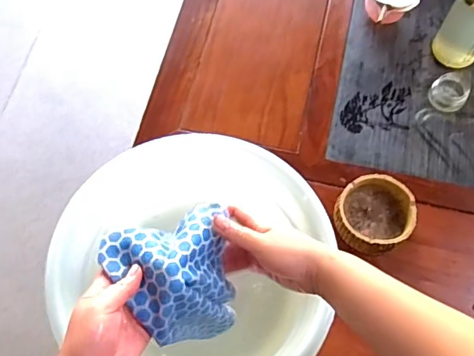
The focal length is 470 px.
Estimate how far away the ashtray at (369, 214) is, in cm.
76.9
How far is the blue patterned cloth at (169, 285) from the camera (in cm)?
53.8
